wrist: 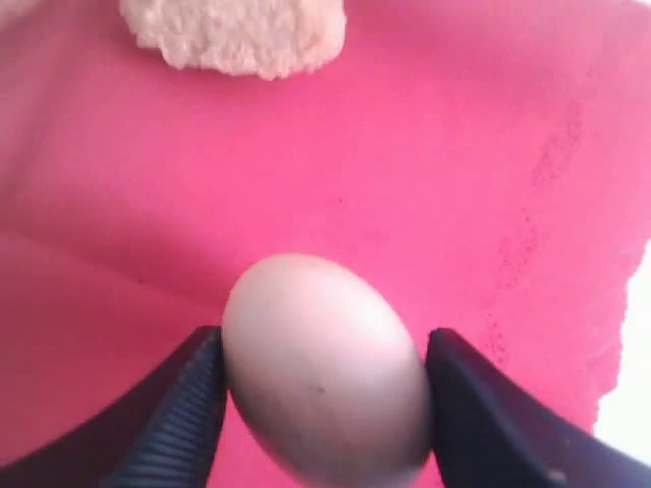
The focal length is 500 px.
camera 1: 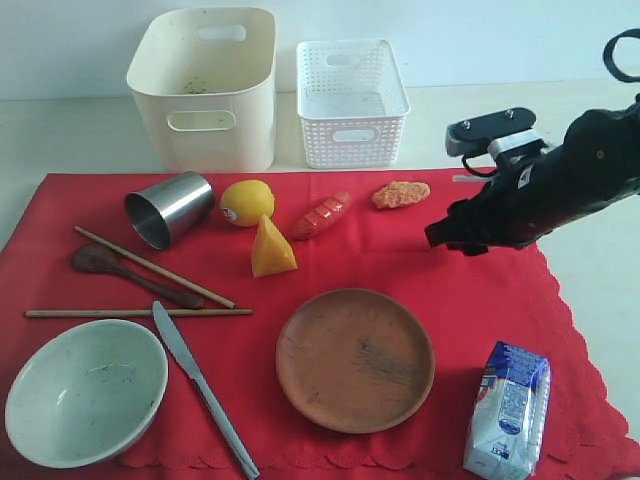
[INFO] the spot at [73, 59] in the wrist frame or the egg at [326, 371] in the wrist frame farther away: the spot at [73, 59] in the wrist frame
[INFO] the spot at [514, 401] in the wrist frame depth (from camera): 0.08 m
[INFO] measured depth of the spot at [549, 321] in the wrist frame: 0.16 m
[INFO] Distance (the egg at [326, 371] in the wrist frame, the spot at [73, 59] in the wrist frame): 0.14 m
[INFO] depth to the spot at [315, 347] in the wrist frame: 0.10 m
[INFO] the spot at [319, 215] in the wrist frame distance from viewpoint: 0.16 m
